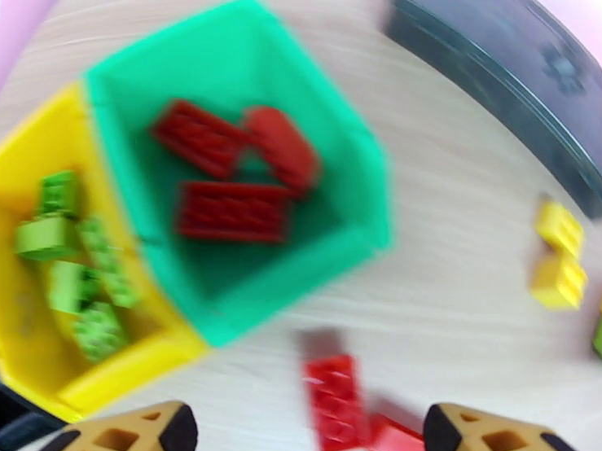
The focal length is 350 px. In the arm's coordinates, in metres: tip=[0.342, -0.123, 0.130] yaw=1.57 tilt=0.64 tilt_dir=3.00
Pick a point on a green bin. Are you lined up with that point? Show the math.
Green bin: at (362, 203)
Where the gripper would land if lowered straight down: (288, 359)
Gap right in the image ~ 0.037 m
Gap up in the image ~ 0.090 m
Image right, in the arm's axes = (cos(yaw), sin(yaw)) = (cos(1.57), sin(1.57)) = (0.001, 1.000)
Image up, in the arm's axes = (-sin(yaw), cos(yaw)) = (-1.000, 0.001)
Move = gap right * image right + gap up * image up = 0.037 * (0.001, 1.000) + 0.090 * (-1.000, 0.001) = (-0.090, 0.037) m
Goal = tip + move = (0.342, -0.123) + (-0.090, 0.037) = (0.252, -0.086) m
Distance to move = sqrt((-0.090)**2 + 0.037**2) = 0.097 m
Lined up (within 0.02 m)? 0.097 >= 0.02, so no
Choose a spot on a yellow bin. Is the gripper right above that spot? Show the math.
Yellow bin: at (125, 370)
Where the gripper would land if lowered straight down: (288, 359)
Gap right in the image ~ -0.094 m
Gap up in the image ~ -0.005 m
Image right, in the arm's axes = (cos(yaw), sin(yaw)) = (cos(1.57), sin(1.57)) = (0.001, 1.000)
Image up, in the arm's axes = (-sin(yaw), cos(yaw)) = (-1.000, 0.001)
Move = gap right * image right + gap up * image up = -0.094 * (0.001, 1.000) + (-0.005) * (-1.000, 0.001) = (0.005, -0.094) m
Goal = tip + move = (0.342, -0.123) + (0.005, -0.094) = (0.347, -0.217) m
Distance to move = sqrt(0.005**2 + (-0.094)**2) = 0.094 m
Lined up (within 0.02 m)? 0.094 >= 0.02, so no
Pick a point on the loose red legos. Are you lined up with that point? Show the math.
Loose red legos: at (335, 403)
Where the gripper would land if lowered straight down: (288, 359)
Gap right in the image ~ 0.027 m
Gap up in the image ~ -0.025 m
Image right, in the arm's axes = (cos(yaw), sin(yaw)) = (cos(1.57), sin(1.57)) = (0.001, 1.000)
Image up, in the arm's axes = (-sin(yaw), cos(yaw)) = (-1.000, 0.001)
Move = gap right * image right + gap up * image up = 0.027 * (0.001, 1.000) + (-0.025) * (-1.000, 0.001) = (0.025, 0.027) m
Goal = tip + move = (0.342, -0.123) + (0.025, 0.027) = (0.367, -0.096) m
Distance to move = sqrt(0.025**2 + 0.027**2) = 0.037 m
Lined up (within 0.02 m)? 0.037 >= 0.02, so no
